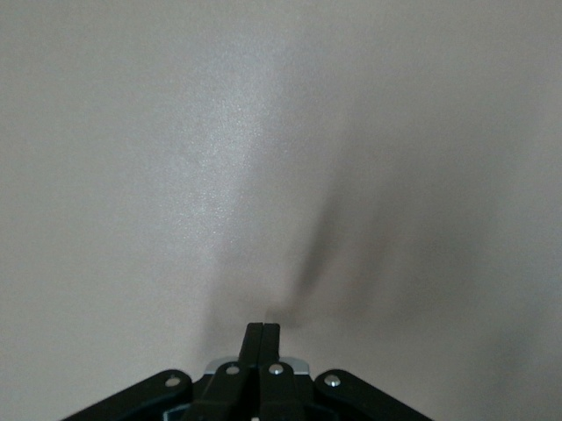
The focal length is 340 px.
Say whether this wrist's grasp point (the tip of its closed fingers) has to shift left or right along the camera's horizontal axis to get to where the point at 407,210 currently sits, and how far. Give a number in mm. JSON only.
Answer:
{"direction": "right", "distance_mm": 66}

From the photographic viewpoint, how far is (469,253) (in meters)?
0.154

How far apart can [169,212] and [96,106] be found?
5.6 cm

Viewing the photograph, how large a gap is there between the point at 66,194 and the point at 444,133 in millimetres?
171

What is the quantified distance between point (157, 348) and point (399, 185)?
140mm

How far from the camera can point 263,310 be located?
160 millimetres

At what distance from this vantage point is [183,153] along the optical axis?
0.490 feet

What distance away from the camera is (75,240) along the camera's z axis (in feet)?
0.519

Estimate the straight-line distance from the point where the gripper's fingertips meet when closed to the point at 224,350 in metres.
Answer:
0.020

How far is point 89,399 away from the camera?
0.177 metres

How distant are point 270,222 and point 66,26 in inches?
4.72

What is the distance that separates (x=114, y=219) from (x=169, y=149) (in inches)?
1.64

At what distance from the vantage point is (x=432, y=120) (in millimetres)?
145

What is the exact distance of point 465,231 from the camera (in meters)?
0.152

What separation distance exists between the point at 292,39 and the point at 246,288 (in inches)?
4.37

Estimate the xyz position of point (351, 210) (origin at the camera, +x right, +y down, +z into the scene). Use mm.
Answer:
(30, -2, 152)

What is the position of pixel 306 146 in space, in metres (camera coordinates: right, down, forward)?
(0.010, -0.029, 0.148)

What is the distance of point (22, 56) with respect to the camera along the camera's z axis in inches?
5.72

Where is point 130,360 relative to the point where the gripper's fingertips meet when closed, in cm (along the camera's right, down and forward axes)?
(-6.7, 1.2, 0.7)

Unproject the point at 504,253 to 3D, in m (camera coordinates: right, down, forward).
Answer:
(0.100, 0.018, 0.153)

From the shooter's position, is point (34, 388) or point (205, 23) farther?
point (34, 388)

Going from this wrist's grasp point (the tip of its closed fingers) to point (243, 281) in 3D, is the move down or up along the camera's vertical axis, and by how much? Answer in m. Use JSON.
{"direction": "up", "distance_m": 0.031}

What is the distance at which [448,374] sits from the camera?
0.163m
